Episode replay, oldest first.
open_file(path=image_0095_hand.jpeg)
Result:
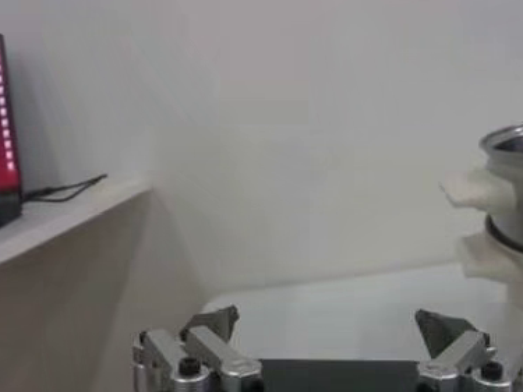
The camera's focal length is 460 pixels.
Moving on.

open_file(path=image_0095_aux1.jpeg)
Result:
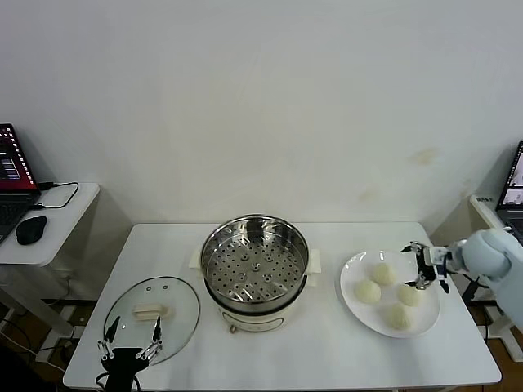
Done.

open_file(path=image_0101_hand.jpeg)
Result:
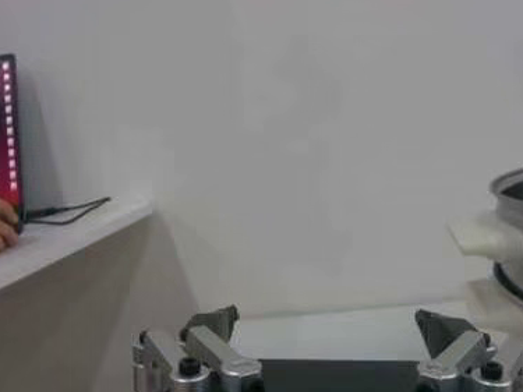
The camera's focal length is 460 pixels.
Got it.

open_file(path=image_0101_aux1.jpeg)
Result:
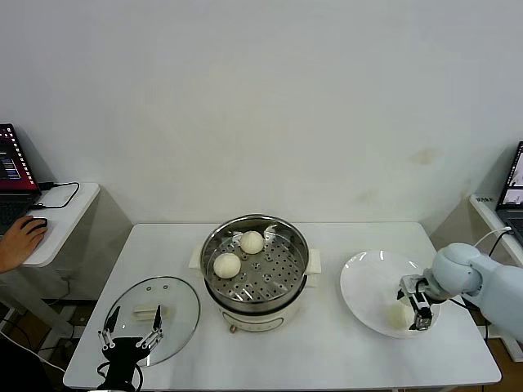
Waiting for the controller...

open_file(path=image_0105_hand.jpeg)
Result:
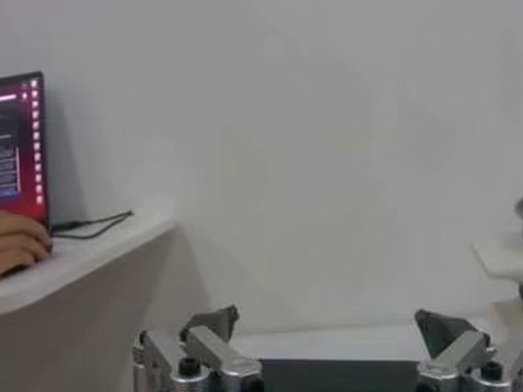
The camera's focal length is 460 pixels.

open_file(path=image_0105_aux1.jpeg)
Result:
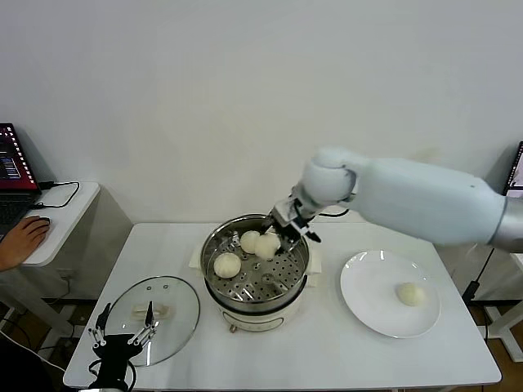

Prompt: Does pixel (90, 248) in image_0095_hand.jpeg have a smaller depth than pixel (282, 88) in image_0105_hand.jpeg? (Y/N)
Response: N

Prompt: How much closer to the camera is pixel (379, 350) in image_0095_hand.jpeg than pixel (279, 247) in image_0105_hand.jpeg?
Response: 0.211 m

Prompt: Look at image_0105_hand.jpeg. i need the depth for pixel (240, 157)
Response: 0.713 m

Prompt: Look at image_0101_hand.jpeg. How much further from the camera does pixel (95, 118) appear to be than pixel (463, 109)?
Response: 0.131 m

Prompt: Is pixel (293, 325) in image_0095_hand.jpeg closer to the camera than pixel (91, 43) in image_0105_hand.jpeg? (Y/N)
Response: Y

